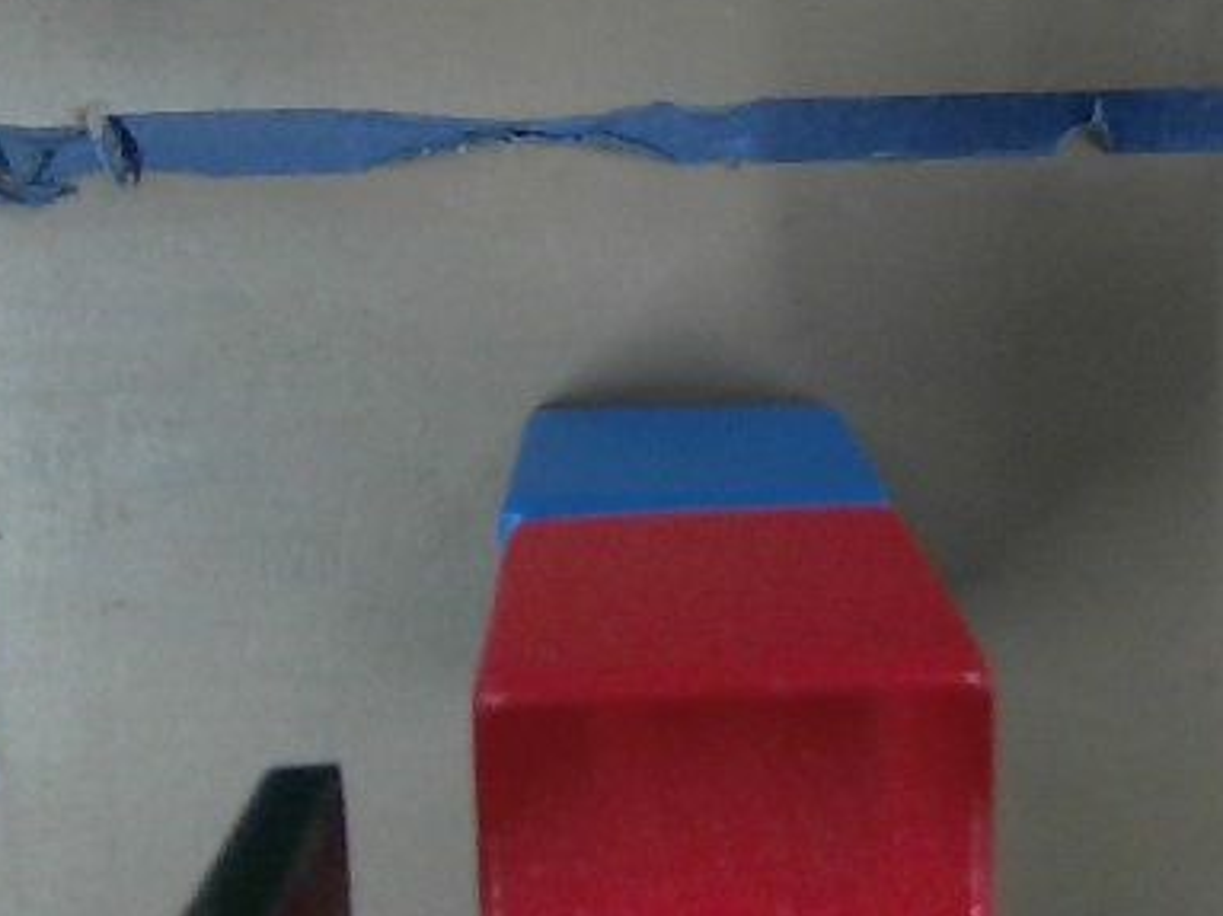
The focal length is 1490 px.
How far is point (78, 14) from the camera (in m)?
0.22
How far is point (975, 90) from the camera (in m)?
0.23
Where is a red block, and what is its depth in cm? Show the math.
Pixel: (732, 706)
Edge pixels: (477, 765), (988, 765)
Size in the image = 988 - 477 = 511 px
Physical size ≈ 4.8 cm
Distance = focal length × physical size / size in the image = 1490 × 4.8 / 511 = 14.0 cm
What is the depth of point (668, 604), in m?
0.16
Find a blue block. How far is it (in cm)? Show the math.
Pixel: (585, 458)
Edge pixels: (516, 474), (857, 445)
Size in the image = √((857 - 516)² + (474 - 445)²) = 342 px
Physical size ≈ 4.8 cm
Distance = focal length × physical size / size in the image = 1490 × 4.8 / 342 = 20.9 cm
